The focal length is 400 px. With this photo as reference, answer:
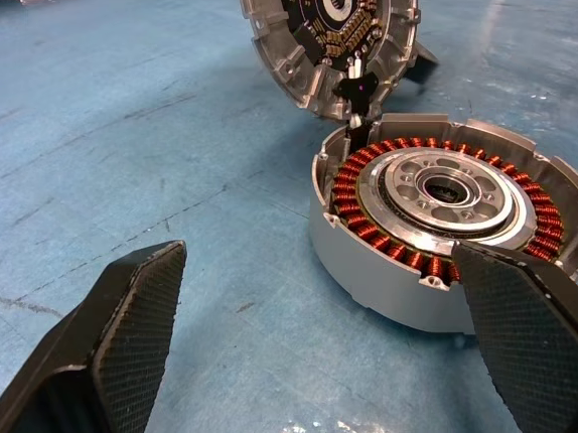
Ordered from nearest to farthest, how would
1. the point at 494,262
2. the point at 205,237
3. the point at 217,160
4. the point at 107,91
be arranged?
the point at 494,262
the point at 205,237
the point at 217,160
the point at 107,91

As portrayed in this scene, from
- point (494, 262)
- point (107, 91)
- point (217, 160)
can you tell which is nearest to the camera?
point (494, 262)

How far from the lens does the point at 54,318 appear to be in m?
0.128

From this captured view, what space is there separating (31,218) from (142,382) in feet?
0.406

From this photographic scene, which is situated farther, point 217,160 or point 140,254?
point 217,160

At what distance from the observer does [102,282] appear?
0.246ft

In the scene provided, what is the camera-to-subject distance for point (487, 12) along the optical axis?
0.360m

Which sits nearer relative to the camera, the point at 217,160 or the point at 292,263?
the point at 292,263

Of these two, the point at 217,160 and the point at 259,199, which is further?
the point at 217,160

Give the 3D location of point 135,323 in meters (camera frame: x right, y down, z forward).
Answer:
(-0.028, 0.020, 0.072)

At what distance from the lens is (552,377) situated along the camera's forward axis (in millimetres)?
66

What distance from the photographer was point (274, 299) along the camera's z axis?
135mm

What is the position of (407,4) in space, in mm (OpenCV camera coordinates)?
(50, -90, 169)

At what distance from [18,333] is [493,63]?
316mm

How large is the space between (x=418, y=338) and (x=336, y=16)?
0.397 ft

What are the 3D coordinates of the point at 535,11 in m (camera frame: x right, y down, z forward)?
(0.224, -0.187, 0.361)

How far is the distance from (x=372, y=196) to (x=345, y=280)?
31mm

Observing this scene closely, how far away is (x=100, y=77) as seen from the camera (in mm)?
263

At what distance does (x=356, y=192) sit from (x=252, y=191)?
0.055m

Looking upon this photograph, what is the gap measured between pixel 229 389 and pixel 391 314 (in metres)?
0.052

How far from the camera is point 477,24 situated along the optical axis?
33.9 centimetres

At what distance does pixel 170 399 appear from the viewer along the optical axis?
0.110m

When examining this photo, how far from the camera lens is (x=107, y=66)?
0.274m
